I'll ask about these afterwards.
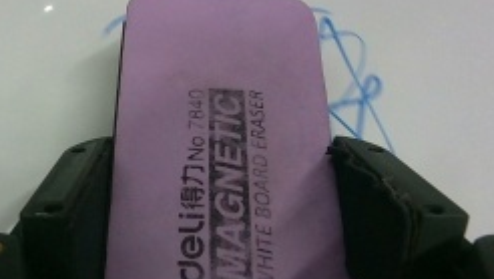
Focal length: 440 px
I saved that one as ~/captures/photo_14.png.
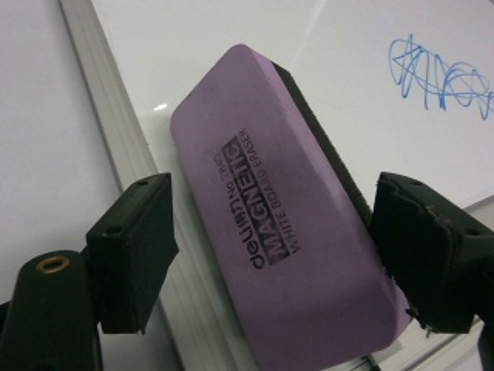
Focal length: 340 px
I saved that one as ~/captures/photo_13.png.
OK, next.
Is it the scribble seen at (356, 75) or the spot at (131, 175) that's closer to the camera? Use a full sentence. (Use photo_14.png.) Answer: Depth-wise, of the scribble seen at (356, 75) and the spot at (131, 175), the nearer is the spot at (131, 175).
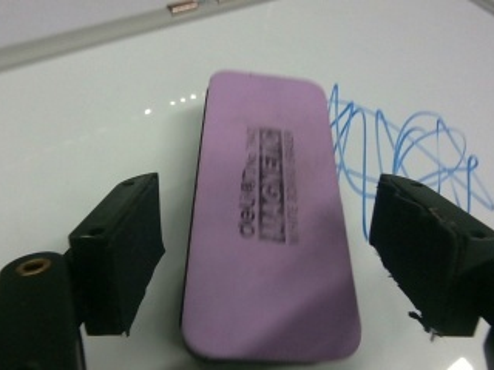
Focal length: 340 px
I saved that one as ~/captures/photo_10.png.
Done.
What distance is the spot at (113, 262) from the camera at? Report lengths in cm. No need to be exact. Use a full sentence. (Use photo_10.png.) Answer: As far as I can tell, the spot at (113, 262) is 6 cm from the camera.
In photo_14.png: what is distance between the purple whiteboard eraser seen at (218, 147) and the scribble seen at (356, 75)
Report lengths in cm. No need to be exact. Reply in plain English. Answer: Straight-line distance, the purple whiteboard eraser seen at (218, 147) to the scribble seen at (356, 75): 8 cm.
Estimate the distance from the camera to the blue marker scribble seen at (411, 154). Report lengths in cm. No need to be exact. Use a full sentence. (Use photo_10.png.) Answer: Measured from the camera, the blue marker scribble seen at (411, 154) is 17 cm away.
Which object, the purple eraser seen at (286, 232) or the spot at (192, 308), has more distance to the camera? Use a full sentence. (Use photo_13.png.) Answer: Ranking the purple eraser seen at (286, 232) and the spot at (192, 308) by depth, the farther comes out as the spot at (192, 308).
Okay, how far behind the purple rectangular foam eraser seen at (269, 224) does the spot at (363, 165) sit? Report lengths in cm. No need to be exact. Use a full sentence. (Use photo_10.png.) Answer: The spot at (363, 165) is farther from the camera than the purple rectangular foam eraser seen at (269, 224) by 7 cm.
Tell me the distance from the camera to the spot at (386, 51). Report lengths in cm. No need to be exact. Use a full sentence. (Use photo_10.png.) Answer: From the lens, the spot at (386, 51) is about 22 cm away.
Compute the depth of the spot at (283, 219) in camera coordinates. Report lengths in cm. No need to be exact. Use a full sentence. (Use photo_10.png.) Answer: The range from the camera to the spot at (283, 219) is 10 cm.
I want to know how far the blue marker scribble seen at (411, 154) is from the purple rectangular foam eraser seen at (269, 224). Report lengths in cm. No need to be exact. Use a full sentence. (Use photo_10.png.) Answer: A string stretched from the blue marker scribble seen at (411, 154) to the purple rectangular foam eraser seen at (269, 224) would measure 11 cm.
